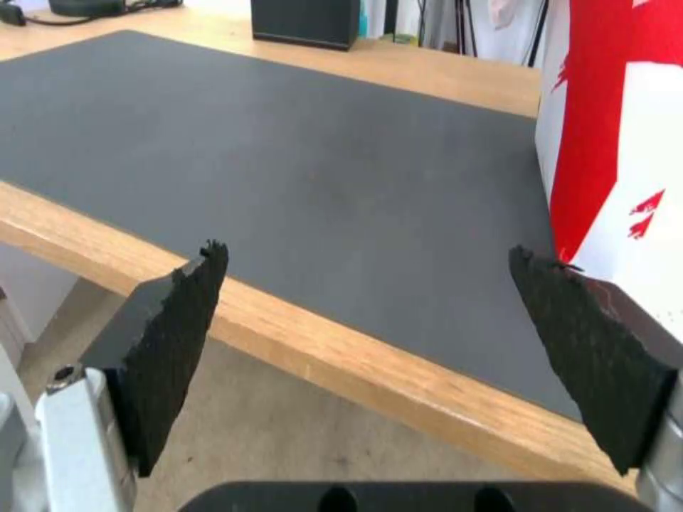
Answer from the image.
### Quick one: the spot at (92, 258) or the spot at (346, 367), which is farther out from the camera?
The spot at (92, 258) is the farther one.

### Camera distance of the spot at (62, 335) (cm)?
The camera is 118.1 cm from the spot at (62, 335).

### what is distance of the spot at (469, 36) to the camera
Measure in cm.
243.3 cm from the camera.

### does the spot at (442, 39) sit further than 400 cm away from the lens
no

### How far does the camera sit from the spot at (169, 340) (cm)?
Somewhere near 9.0 cm.

### Range to the spot at (275, 183) (cm)?
I'd estimate 35.3 cm.

